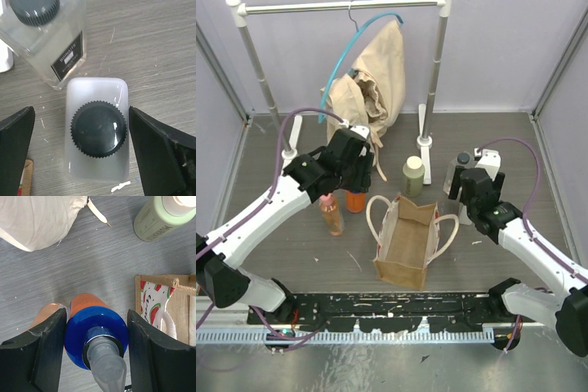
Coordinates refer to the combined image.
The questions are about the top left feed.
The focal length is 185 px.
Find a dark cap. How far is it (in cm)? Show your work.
Location: (98, 129)
Opposite edges: (78, 109), (118, 149)
Apparent size = √((118 - 78)² + (149 - 109)²) = 57 px
Actual size ≈ 3.4 cm
Depth = focal length · actual size / apparent size = 185 · 3.4 / 57 = 11.0 cm
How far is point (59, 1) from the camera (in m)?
0.14
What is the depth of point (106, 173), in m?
0.12
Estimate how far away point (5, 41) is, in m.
0.14
